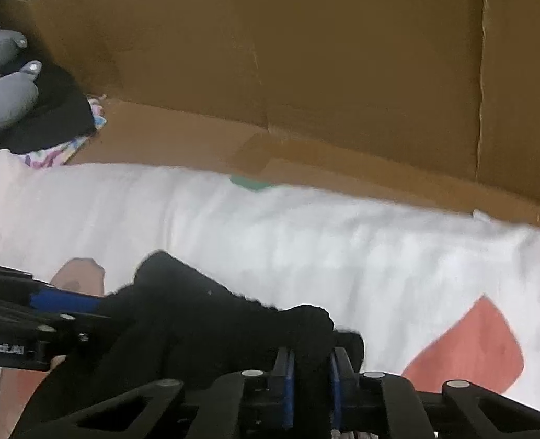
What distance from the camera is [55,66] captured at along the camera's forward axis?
0.547m

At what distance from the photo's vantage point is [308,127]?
35.5 centimetres

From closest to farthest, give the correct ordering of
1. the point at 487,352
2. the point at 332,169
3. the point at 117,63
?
the point at 487,352 → the point at 332,169 → the point at 117,63

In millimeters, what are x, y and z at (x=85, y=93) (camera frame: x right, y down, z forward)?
(-324, -224, 590)

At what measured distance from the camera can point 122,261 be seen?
281 millimetres

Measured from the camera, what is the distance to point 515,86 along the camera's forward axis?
7.67 inches

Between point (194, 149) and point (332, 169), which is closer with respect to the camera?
point (332, 169)

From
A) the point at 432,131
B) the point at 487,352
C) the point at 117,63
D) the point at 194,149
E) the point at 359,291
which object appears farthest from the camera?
the point at 117,63

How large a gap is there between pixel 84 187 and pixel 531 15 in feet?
1.335

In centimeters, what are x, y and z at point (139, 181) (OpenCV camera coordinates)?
(-12.3, -3.7, 34.6)

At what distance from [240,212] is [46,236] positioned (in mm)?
208

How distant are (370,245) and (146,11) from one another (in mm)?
369

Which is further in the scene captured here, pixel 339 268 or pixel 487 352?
pixel 339 268

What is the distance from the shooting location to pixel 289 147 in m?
0.353

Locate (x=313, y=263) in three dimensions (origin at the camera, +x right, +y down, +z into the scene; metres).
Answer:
(0.028, 0.028, 0.239)

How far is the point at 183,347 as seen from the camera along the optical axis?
0.521 feet

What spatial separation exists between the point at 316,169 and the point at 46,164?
36.1cm

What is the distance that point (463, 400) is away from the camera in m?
0.067

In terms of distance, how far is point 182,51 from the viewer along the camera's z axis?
398 millimetres

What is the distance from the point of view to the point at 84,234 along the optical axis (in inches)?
12.51

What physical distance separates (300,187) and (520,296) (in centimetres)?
17.9

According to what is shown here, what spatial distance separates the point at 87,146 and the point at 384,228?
16.92 inches

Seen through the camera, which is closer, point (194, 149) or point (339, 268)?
point (339, 268)
